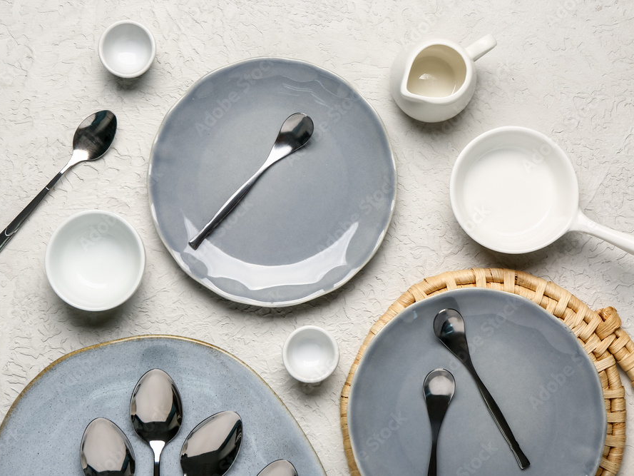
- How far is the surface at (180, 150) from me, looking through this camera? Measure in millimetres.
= 527
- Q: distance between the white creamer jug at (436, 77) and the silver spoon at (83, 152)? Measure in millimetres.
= 311
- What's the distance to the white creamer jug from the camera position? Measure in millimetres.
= 540
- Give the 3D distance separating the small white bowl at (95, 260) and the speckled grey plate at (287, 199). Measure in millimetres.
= 170
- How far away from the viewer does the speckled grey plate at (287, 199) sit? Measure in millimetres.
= 531
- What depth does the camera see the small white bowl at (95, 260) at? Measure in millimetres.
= 523
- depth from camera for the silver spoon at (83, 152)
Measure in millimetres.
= 538
